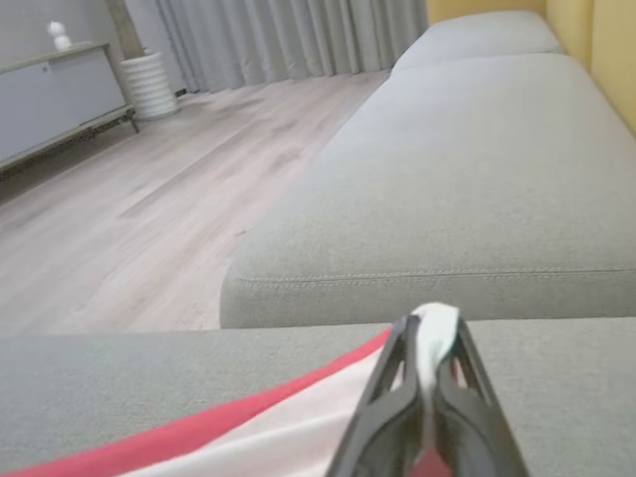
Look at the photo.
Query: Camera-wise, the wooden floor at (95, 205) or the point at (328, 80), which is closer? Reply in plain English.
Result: Of the wooden floor at (95, 205) and the point at (328, 80), nearest the camera position is the wooden floor at (95, 205).
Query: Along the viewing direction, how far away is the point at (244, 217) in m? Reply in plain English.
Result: The z-distance from the camera to the point at (244, 217) is 1.63 metres.
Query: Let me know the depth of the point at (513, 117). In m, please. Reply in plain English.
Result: In this image, the depth of the point at (513, 117) is roughly 0.77 metres.
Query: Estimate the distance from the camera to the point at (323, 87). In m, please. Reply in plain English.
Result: The distance from the camera to the point at (323, 87) is 3.29 metres.
